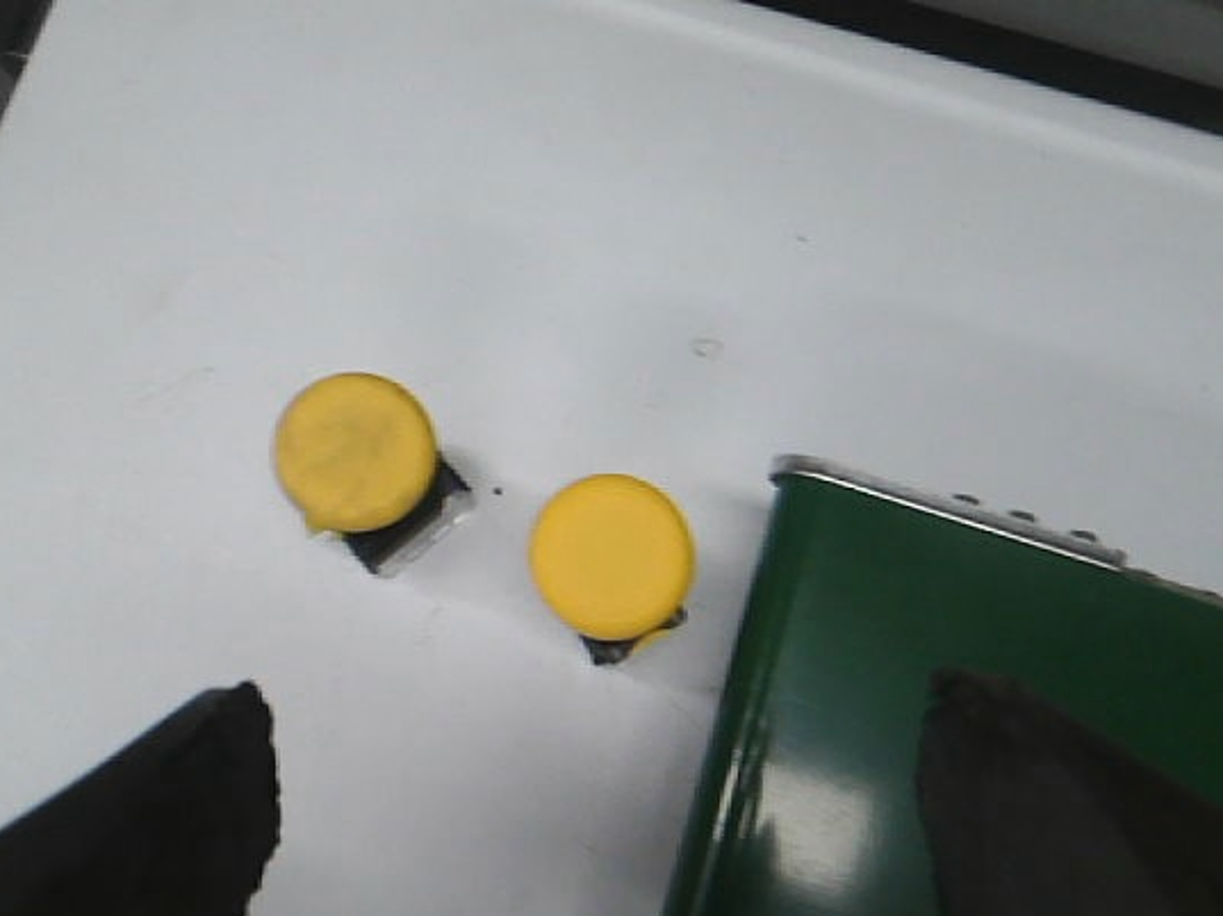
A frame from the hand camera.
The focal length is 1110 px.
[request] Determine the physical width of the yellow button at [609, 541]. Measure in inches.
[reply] 1.4 inches
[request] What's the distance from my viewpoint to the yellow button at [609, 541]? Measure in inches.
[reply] 10.1 inches
